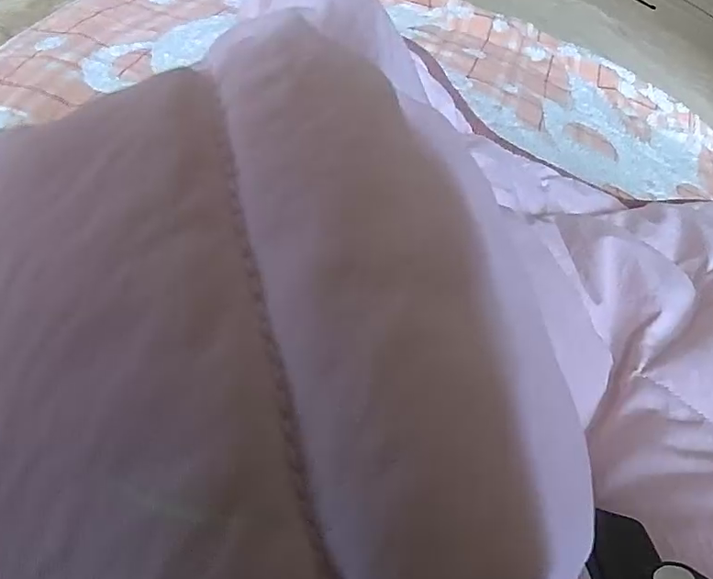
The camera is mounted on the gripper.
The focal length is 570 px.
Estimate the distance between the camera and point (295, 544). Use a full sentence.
Relative to the camera, point (295, 544) sits at a depth of 2.6 inches.
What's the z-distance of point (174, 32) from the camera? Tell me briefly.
The camera's distance to point (174, 32) comes out to 15.5 inches.
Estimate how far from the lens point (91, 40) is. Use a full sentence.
Relative to the camera, point (91, 40) sits at a depth of 14.0 inches.
